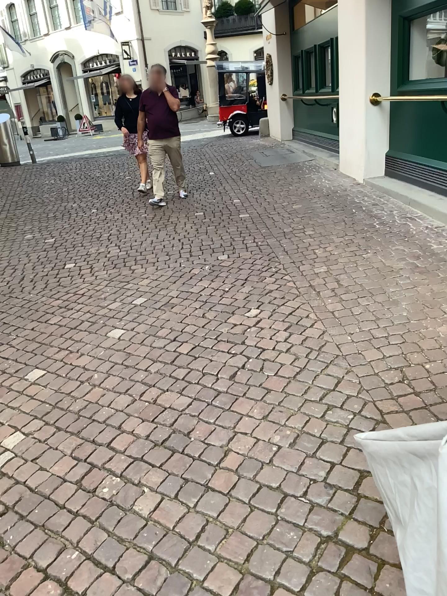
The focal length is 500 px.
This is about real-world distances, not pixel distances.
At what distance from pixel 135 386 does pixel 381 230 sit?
9.28 feet

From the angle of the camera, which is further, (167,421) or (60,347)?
(60,347)

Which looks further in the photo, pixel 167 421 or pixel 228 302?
pixel 228 302

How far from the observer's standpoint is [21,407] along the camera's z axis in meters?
2.70

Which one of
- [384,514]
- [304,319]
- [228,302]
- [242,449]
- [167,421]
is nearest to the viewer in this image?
[384,514]

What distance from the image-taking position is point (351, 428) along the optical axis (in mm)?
2129

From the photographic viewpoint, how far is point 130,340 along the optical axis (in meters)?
3.21

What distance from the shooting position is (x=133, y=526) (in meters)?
1.82

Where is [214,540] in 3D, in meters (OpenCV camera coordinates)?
(-0.03, 0.86, 1.71)

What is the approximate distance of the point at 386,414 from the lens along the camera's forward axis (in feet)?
7.13

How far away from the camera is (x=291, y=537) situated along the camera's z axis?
167 cm

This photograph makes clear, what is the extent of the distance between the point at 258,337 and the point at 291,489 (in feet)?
3.96

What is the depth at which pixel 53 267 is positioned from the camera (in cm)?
488

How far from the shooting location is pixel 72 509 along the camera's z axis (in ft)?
6.38

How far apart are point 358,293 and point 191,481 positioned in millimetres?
1875

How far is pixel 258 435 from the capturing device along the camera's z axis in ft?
7.17

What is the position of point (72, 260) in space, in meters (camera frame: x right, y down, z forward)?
(-1.51, -0.31, 4.98)

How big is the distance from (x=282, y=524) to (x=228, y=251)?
10.0ft

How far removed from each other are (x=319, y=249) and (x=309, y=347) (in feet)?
5.43

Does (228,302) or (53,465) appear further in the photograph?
(228,302)

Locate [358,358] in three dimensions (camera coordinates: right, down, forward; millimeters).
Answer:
(719, 355, 2619)

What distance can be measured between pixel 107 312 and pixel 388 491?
291 cm

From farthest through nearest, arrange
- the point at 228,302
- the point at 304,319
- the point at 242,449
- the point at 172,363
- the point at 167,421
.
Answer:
the point at 228,302
the point at 304,319
the point at 172,363
the point at 167,421
the point at 242,449
